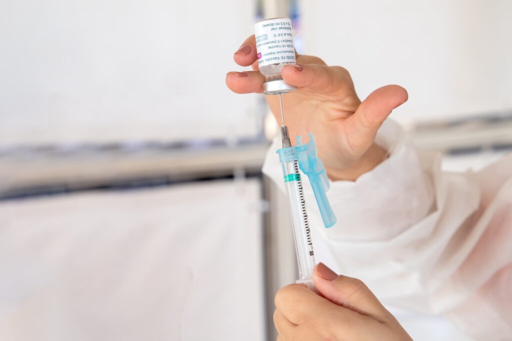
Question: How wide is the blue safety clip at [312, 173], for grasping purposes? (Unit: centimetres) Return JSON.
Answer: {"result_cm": 1.1}

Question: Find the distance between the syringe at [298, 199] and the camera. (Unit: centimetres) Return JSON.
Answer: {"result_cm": 40.6}

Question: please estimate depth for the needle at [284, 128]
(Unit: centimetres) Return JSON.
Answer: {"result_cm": 40.2}

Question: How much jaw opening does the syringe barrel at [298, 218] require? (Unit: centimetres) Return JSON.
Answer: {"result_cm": 0.9}

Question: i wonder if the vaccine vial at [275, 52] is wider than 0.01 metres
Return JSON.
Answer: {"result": true}

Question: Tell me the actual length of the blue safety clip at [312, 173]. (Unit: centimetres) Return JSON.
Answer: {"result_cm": 5.6}

